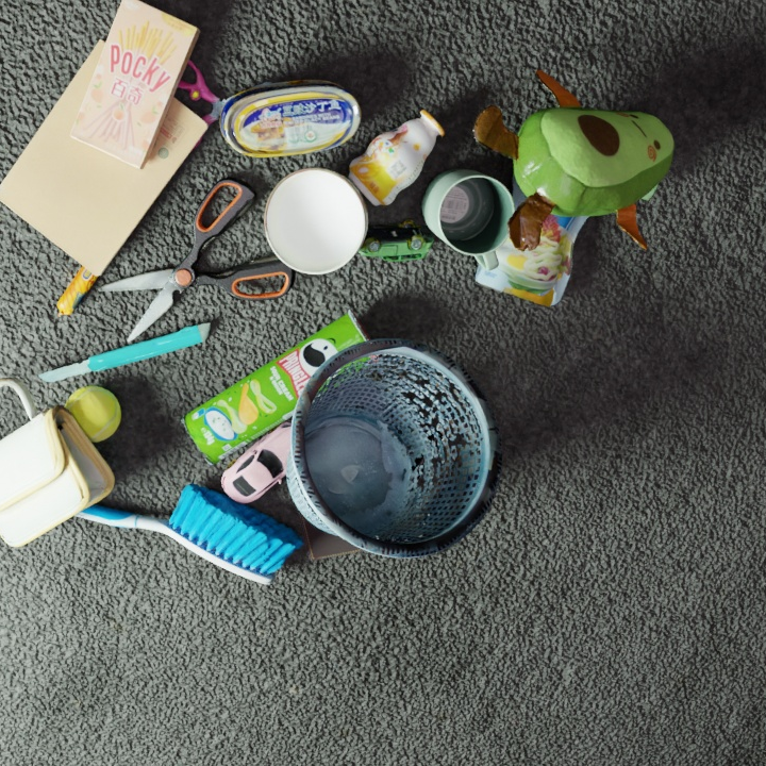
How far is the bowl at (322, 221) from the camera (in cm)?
107.0
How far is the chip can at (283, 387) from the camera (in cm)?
113.0
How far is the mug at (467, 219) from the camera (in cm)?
106.4
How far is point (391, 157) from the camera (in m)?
1.028
